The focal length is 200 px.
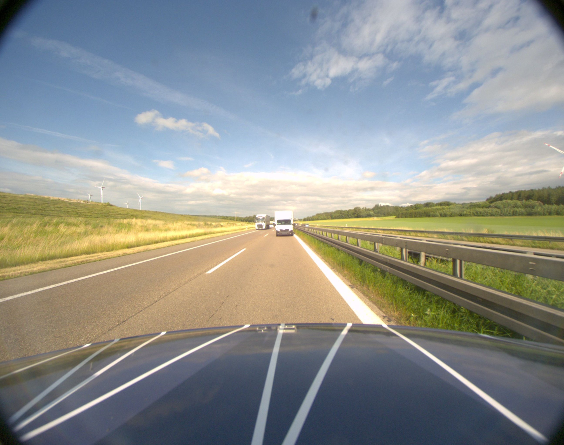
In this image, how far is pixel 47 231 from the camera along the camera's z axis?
19602 mm

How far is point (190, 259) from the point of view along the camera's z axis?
32.1ft

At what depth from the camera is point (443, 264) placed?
2.97 metres

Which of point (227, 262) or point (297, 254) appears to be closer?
point (227, 262)

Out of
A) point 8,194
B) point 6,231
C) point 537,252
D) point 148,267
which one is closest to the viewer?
point 148,267

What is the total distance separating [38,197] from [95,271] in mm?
76753

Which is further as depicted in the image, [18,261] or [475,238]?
[475,238]

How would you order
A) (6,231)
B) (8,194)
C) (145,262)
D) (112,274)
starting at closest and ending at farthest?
(112,274) < (145,262) < (6,231) < (8,194)

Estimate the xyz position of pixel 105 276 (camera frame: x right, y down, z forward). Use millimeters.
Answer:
(-6289, 1841, 6999)

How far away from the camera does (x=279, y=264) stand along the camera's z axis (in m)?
7.94

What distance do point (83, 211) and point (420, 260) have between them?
210 feet

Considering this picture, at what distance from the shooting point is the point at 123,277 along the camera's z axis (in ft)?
21.7

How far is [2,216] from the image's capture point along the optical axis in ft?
80.2

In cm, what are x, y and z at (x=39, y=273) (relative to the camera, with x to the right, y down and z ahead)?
(-958, 192, 780)

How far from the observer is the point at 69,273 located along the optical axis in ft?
25.6

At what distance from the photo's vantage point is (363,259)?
17.8 ft

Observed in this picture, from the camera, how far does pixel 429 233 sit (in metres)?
22.0

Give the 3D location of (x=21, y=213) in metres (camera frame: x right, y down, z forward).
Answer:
(-38.27, -1.71, 28.97)

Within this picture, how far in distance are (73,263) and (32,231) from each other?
1635 centimetres

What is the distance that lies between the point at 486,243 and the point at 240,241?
20227mm

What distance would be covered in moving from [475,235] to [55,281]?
25921 mm

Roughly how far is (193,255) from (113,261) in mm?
3725

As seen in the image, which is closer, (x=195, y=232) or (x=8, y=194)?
(x=195, y=232)
